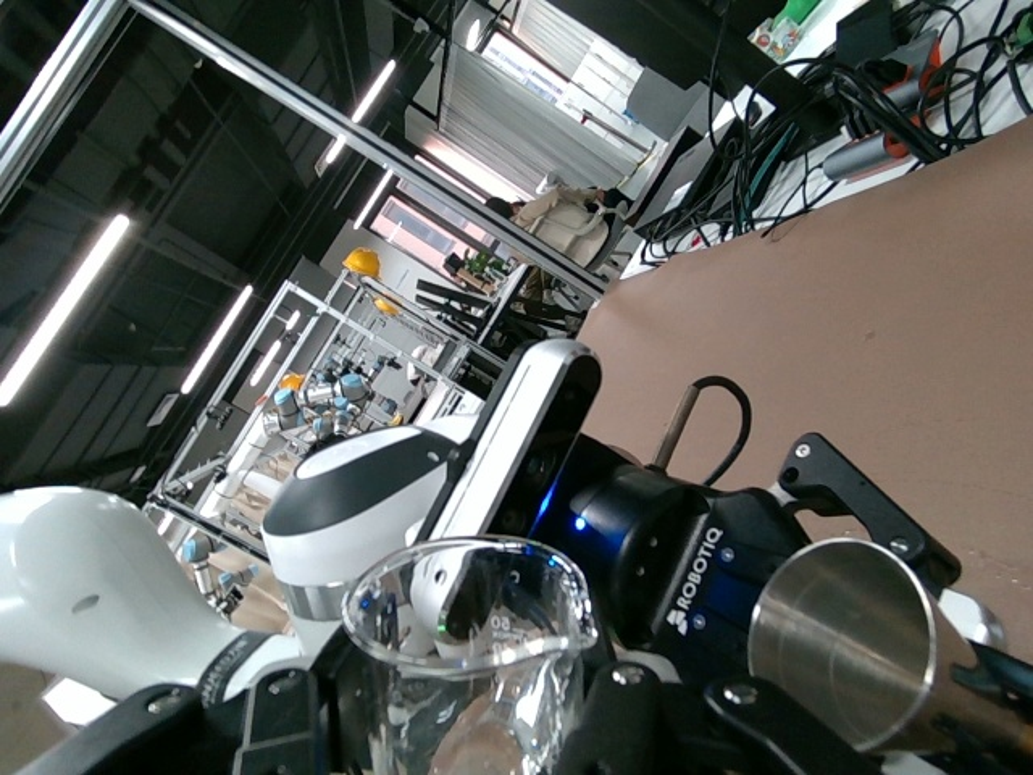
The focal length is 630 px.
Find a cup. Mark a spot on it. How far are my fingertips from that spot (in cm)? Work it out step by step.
Where the fingertips would meet: pixel (479, 617), depth ≈ 16.4 cm
Cup: pixel (475, 628), depth ≈ 15.3 cm
Forward = object depth − fingertip depth = 15.3 − 16.4 = -1.1 cm
Right of the fingertips ≈ 0.0 cm
Down from the fingertips ≈ -0.1 cm
Distance = √(forward² + right² + down²) = √((-1.1)² + 0.0² + (-0.1)²) = 1.1 cm
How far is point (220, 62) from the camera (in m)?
1.223
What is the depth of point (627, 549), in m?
0.231
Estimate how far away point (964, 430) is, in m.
0.356
